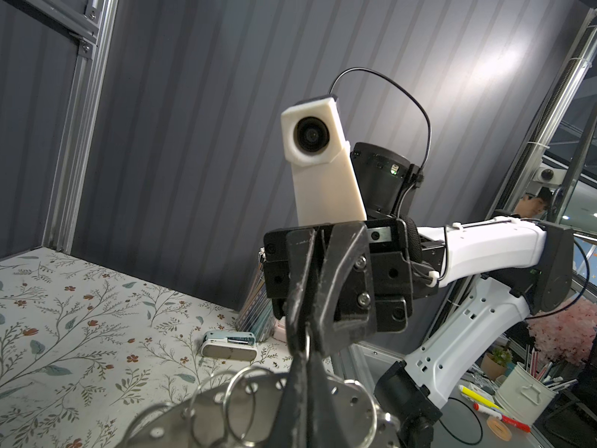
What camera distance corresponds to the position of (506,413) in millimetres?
641

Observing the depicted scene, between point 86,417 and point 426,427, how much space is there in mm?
448

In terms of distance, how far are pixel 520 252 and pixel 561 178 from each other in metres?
0.430

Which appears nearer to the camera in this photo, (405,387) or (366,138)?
(405,387)

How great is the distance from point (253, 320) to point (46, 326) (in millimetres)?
340

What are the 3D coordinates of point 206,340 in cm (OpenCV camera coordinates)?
(-17.2, 20.5, 47.8)

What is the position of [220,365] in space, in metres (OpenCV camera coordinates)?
(-0.143, 0.245, 0.469)

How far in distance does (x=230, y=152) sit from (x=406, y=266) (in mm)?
532

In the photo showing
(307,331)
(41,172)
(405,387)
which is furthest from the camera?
(41,172)

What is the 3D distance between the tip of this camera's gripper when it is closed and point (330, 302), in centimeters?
2.9

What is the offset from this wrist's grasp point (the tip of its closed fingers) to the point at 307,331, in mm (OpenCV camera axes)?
(2, -11, 6)

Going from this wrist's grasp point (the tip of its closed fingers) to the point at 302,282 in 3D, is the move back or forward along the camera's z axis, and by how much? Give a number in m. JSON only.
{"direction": "forward", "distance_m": 0.025}

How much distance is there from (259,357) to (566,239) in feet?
1.758

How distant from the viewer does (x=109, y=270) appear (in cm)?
59.5

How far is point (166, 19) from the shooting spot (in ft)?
1.817

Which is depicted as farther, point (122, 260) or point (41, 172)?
point (122, 260)

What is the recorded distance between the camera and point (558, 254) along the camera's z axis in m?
0.323

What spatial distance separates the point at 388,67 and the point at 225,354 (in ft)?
2.216

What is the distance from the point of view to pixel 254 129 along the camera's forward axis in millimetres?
600

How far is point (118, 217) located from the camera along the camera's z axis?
63.9 centimetres

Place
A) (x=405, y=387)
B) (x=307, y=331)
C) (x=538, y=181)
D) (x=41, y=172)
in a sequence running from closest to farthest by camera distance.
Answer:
1. (x=307, y=331)
2. (x=405, y=387)
3. (x=41, y=172)
4. (x=538, y=181)

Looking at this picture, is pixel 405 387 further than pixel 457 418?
No

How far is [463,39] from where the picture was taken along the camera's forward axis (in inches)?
22.42

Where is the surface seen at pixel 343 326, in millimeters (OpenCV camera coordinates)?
(23, 49, 129)

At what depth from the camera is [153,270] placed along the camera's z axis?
0.668m

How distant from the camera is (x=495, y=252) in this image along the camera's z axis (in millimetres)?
321

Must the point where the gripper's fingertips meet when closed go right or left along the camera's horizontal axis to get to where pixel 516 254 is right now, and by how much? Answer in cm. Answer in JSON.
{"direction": "right", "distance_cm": 29.3}
